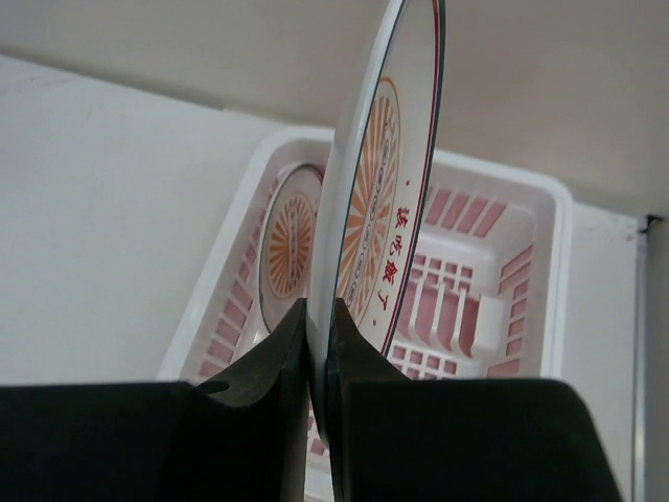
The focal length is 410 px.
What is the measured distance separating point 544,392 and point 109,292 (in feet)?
1.84

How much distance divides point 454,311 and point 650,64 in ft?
1.00

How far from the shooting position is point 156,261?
0.52 m

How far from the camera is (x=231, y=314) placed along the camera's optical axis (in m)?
0.41

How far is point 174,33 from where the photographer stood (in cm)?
51.8

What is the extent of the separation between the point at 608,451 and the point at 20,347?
68.0cm

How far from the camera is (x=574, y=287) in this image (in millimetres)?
520

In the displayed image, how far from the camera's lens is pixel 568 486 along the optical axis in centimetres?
2.9

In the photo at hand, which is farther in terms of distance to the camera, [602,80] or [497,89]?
[497,89]

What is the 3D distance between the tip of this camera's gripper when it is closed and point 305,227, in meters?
0.27

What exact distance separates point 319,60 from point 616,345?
19.49 inches

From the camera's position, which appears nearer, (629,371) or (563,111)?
(563,111)

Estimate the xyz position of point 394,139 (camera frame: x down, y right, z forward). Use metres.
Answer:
(-0.050, 0.025, 0.179)

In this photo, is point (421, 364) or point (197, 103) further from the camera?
point (197, 103)

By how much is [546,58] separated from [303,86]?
285mm

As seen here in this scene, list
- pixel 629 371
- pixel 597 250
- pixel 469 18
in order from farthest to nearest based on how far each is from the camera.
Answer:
pixel 597 250 > pixel 629 371 > pixel 469 18

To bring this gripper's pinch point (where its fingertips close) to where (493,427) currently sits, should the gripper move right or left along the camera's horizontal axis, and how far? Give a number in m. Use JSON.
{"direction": "right", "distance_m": 0.017}

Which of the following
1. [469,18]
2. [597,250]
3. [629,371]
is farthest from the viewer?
[597,250]

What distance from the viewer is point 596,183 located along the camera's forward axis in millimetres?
542

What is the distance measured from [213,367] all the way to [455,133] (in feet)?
1.33

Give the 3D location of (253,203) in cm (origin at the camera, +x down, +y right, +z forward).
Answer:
(-4.8, -7.9, 39.6)

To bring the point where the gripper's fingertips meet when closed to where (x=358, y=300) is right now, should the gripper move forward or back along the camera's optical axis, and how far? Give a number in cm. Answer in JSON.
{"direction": "forward", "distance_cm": 4.0}

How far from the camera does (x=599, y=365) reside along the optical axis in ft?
1.59

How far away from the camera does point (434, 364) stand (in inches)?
18.20

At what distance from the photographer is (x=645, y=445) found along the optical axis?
0.46m

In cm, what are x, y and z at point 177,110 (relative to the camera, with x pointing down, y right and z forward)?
(-21.5, -23.9, 61.5)

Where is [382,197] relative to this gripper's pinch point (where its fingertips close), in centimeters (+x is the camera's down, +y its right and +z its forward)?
(-4.5, 2.6, 3.7)
